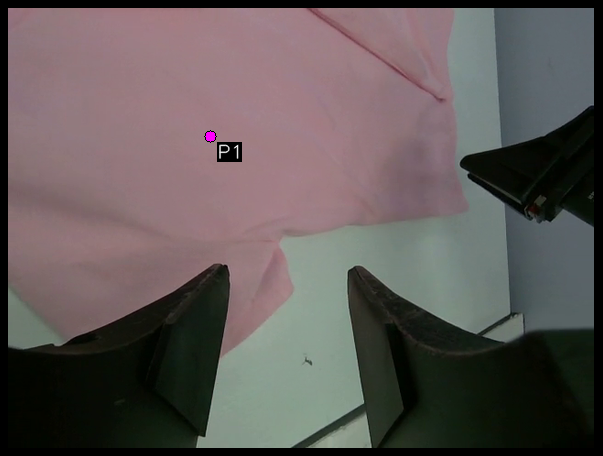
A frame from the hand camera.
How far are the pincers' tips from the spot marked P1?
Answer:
164 mm.
